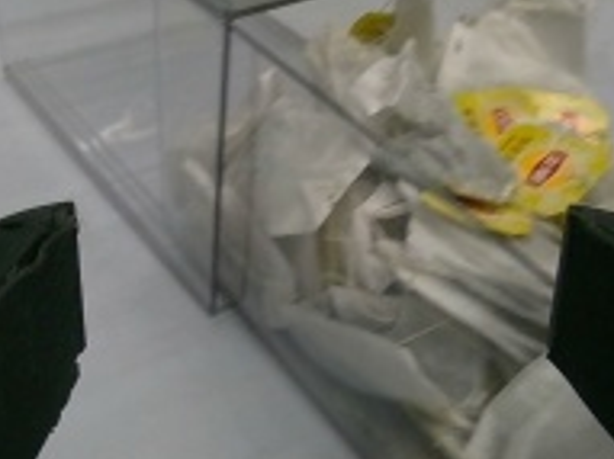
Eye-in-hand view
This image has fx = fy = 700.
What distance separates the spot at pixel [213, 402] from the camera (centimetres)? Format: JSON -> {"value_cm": 21.5}
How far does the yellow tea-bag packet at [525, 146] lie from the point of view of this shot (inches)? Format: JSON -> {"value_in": 8.6}
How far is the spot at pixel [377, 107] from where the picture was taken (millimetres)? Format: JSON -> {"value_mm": 191}
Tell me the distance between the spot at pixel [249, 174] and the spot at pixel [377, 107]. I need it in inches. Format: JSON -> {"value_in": 1.7}
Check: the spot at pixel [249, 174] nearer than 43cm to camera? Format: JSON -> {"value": true}
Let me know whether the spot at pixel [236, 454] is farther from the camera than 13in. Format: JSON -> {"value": false}
